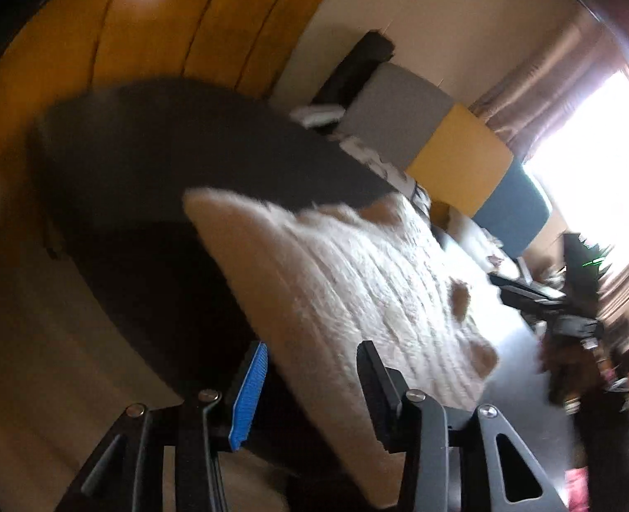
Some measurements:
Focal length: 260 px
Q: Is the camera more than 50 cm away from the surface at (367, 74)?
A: yes
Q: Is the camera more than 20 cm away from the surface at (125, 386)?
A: no
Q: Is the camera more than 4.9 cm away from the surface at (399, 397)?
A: yes
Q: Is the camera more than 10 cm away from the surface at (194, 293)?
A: yes
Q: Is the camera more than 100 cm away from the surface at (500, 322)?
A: no
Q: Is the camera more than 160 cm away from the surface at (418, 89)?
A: no
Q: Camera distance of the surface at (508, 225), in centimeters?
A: approx. 100.1 cm
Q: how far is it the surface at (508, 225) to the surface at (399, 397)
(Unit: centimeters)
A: approx. 133.9 cm
